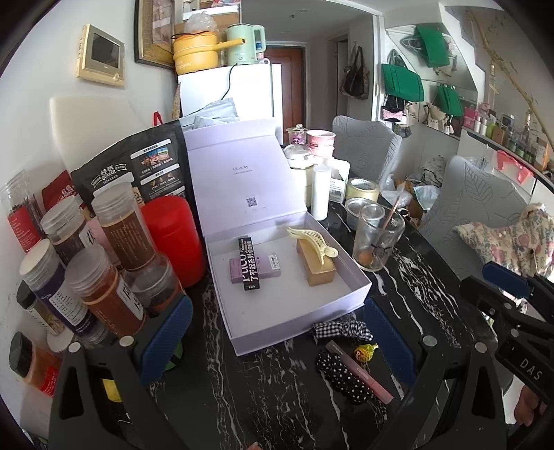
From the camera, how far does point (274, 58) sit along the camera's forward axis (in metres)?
2.793

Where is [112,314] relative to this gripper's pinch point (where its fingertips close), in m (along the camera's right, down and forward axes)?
(-0.174, 0.050, 0.035)

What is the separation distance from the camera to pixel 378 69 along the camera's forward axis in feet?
4.347

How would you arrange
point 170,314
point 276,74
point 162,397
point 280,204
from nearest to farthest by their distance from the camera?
point 170,314 → point 162,397 → point 280,204 → point 276,74

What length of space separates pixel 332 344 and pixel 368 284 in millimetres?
104

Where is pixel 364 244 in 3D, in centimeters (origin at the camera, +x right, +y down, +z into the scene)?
(15.7, 1.8, 35.5)

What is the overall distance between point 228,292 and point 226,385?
0.165m

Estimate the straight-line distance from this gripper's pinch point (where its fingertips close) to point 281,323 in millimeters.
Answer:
148

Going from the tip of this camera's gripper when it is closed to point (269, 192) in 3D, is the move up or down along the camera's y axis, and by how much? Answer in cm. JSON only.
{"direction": "up", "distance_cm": 12.5}

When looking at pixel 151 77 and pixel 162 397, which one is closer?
pixel 162 397

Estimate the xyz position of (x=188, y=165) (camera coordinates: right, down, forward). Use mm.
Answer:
(-181, -142, 398)

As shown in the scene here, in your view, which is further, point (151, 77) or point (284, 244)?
point (151, 77)

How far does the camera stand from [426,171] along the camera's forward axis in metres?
1.620

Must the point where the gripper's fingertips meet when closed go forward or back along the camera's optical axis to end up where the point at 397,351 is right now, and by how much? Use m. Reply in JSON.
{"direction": "back", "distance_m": 0.063}

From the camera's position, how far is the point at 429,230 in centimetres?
57.4

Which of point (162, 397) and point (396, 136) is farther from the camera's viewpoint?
point (396, 136)

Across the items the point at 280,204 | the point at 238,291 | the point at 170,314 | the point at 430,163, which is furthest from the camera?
the point at 430,163

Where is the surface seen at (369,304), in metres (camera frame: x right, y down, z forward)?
(0.050, 0.037, 0.100)

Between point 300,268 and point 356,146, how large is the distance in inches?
26.44

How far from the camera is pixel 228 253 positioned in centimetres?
43.4

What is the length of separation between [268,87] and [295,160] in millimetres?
688

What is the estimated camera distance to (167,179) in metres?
0.370

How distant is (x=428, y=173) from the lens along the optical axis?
1605 millimetres

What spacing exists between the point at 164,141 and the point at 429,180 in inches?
83.40

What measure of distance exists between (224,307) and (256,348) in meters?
0.092

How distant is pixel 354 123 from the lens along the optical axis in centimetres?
82.5

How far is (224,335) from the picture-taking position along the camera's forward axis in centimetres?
29.7
